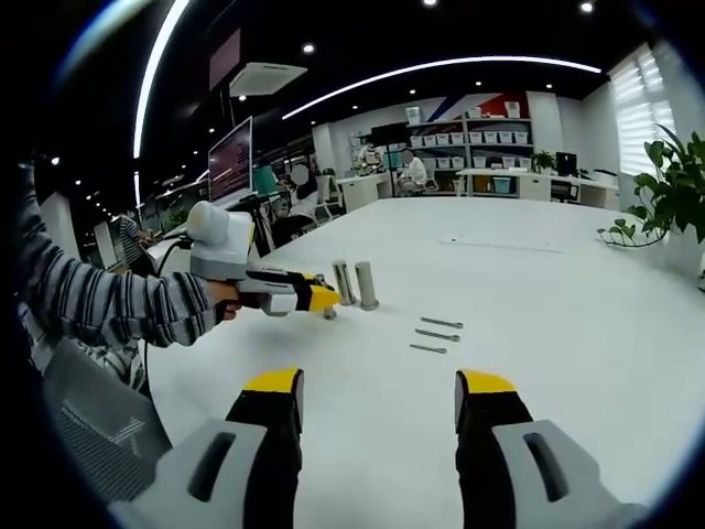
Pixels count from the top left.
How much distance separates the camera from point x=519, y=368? 175 millimeters
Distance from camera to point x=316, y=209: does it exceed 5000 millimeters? no
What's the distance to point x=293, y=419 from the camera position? 73 millimeters
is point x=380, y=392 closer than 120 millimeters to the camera no
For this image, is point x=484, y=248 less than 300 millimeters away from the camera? no
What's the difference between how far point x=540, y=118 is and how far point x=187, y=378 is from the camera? 2725 millimeters
